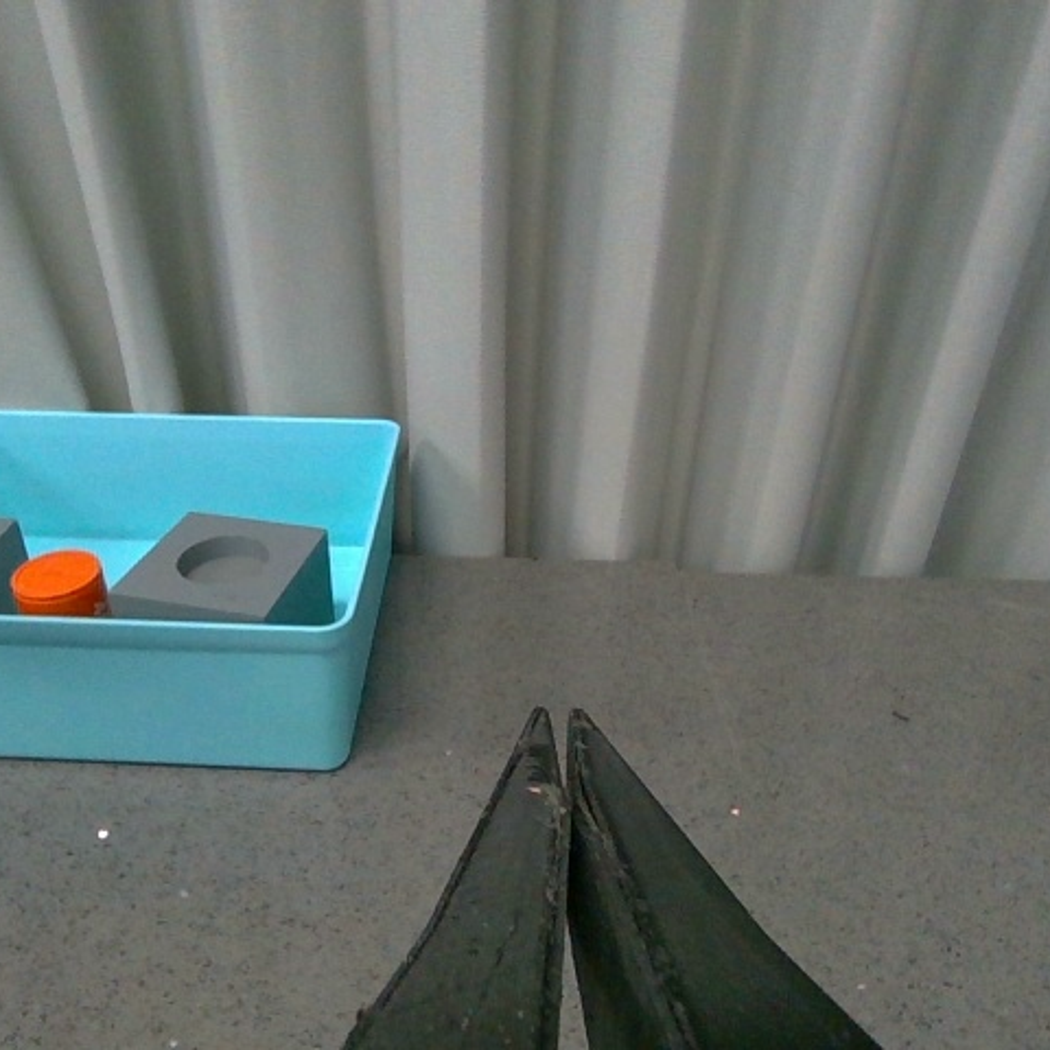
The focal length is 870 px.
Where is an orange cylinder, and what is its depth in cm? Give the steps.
Position in the image: (60, 580)
Opposite edges: (12, 582), (103, 582)
Size in the image = 103 - 12 = 91 px
Actual size ≈ 4.7 cm
Depth = focal length × actual size / size in the image = 870 × 4.7 / 91 = 44.9 cm
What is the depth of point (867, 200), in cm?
50.9
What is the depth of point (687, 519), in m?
0.66
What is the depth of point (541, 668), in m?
0.53
